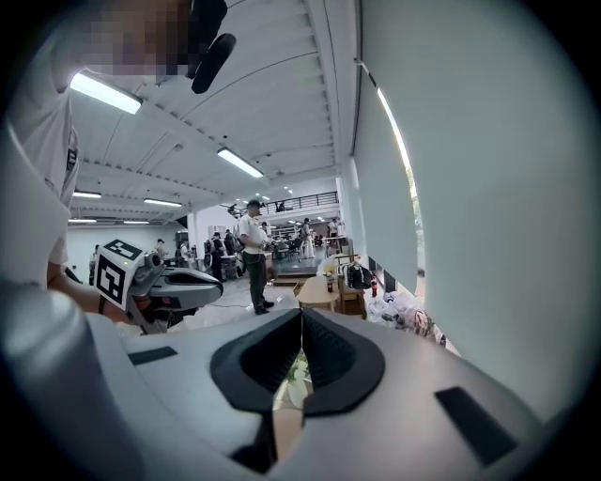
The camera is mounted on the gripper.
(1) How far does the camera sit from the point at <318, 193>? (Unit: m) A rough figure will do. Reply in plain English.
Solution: I'd say 4.5 m.
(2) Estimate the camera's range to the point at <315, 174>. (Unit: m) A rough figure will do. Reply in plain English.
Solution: 3.7 m.
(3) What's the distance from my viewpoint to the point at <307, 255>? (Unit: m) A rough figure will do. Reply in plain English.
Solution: I'd estimate 4.6 m.
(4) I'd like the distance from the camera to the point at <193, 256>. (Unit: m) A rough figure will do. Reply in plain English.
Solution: 4.3 m from the camera.
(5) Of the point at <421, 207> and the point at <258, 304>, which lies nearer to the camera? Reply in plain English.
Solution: The nearer one is the point at <421, 207>.
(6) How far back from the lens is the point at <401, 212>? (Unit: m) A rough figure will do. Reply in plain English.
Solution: 0.9 m from the camera.
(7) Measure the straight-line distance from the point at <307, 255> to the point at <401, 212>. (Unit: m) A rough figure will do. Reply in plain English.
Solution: My estimate is 3.9 m.
